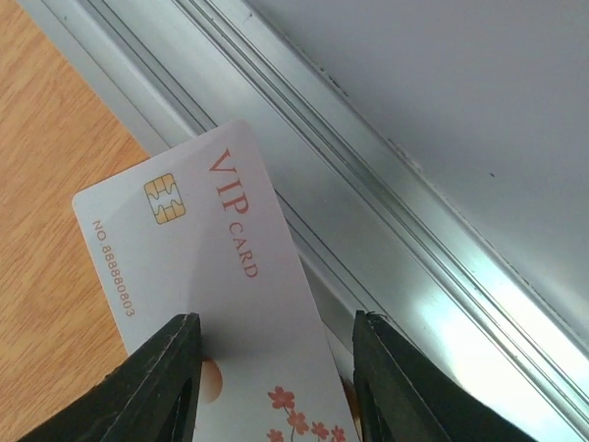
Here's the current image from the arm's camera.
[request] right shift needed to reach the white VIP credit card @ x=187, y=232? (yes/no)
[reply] No.
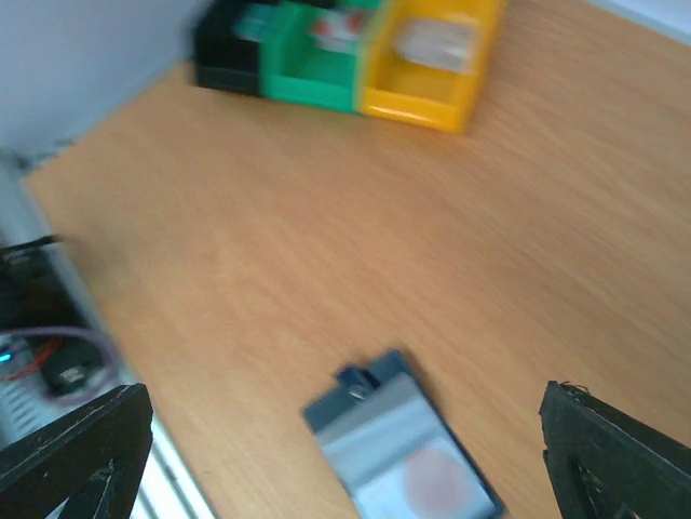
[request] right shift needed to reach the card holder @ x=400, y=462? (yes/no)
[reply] Yes.
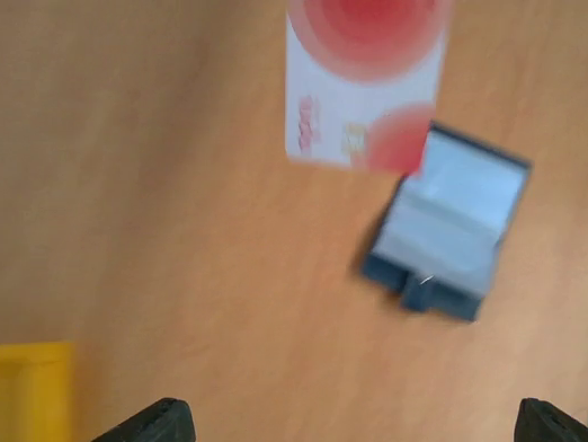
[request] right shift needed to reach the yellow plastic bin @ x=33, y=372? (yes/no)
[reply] No.
